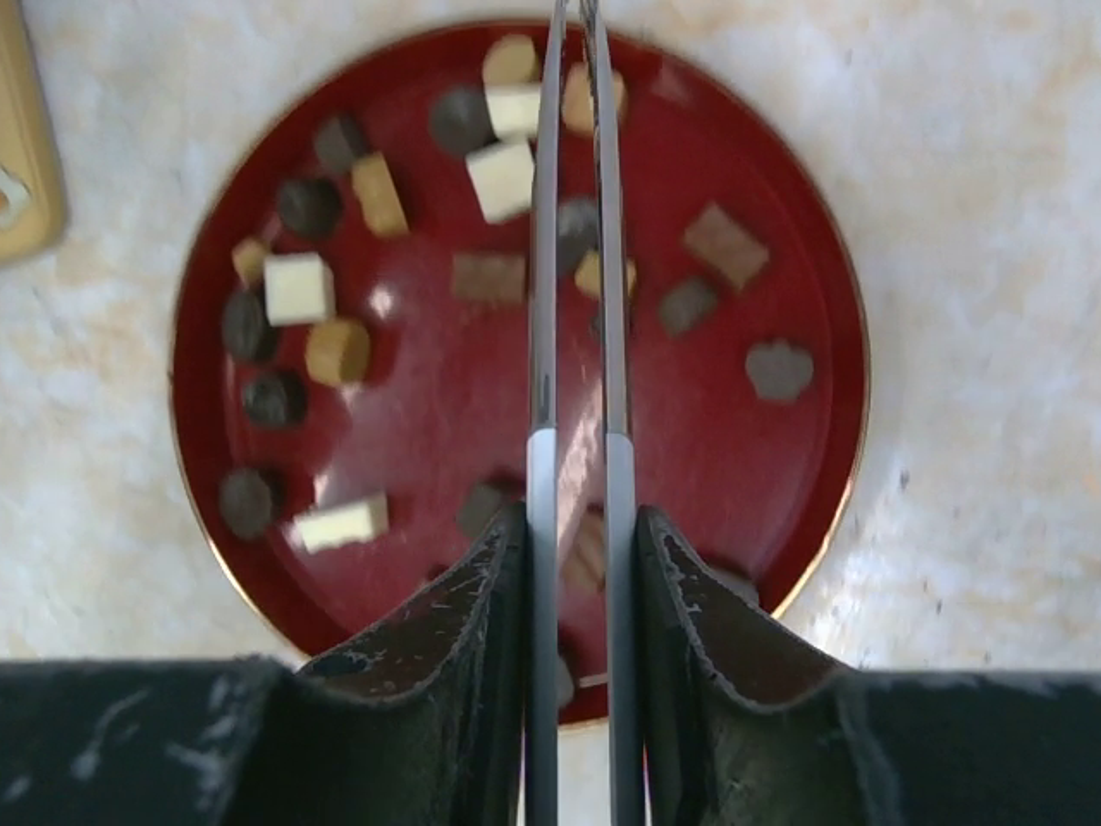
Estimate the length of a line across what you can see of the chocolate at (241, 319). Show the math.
Physical size ≈ 3.2 cm
Edges: (231, 295), (260, 360)
Apparent size = √((260 - 231)² + (360 - 295)²) = 71 px
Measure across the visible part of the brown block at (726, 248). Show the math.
Physical size ≈ 3.3 cm
Edges: (696, 221), (756, 275)
Apparent size = √((756 - 696)² + (275 - 221)²) = 81 px
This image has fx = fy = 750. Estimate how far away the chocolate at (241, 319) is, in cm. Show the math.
Distance from the camera = focal length × physical size / apparent size = 750 × 3.2 / 71 = 33.8 cm
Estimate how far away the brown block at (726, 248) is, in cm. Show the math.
Distance from the camera = focal length × physical size / apparent size = 750 × 3.3 / 81 = 30.6 cm
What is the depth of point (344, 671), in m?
0.07
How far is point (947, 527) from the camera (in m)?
0.32
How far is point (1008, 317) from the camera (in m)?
0.31
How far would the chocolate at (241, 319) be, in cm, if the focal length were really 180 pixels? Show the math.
Distance from the camera = focal length × physical size / apparent size = 180 × 3.2 / 71 = 8.1 cm
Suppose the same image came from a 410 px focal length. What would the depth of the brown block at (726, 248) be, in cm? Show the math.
Distance from the camera = focal length × physical size / apparent size = 410 × 3.3 / 81 = 16.7 cm
